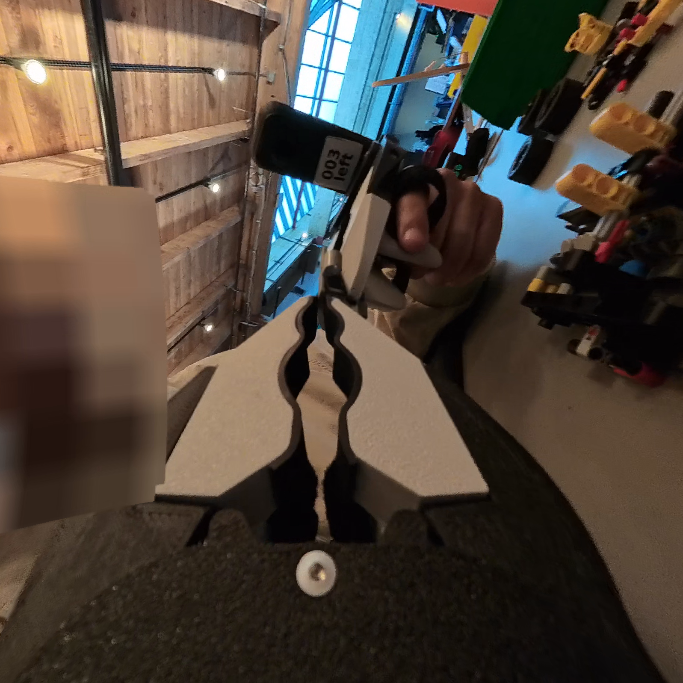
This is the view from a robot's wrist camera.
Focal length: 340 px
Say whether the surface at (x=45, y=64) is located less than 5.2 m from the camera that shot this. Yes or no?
Yes

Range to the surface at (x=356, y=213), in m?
Around 0.188 m

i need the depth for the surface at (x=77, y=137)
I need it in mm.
Around 2634 mm

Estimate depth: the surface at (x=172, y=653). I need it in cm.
Around 4.2 cm

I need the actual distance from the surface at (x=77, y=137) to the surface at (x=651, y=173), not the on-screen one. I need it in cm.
Around 373.3 cm

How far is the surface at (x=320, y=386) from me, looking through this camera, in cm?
Around 43.4 cm

